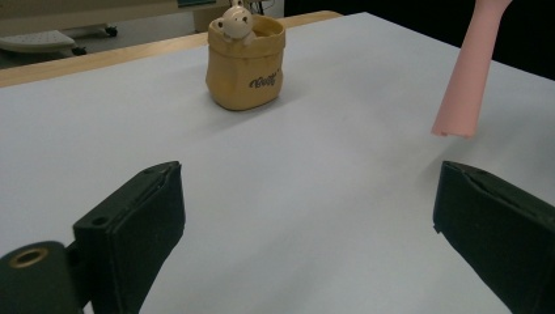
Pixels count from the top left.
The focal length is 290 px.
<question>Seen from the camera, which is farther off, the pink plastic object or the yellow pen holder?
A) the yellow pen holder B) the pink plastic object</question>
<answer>A</answer>
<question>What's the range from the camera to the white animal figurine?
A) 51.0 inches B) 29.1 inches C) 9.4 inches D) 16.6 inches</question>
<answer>C</answer>
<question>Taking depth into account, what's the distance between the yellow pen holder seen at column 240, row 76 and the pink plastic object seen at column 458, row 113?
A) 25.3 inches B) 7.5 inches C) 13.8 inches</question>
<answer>B</answer>
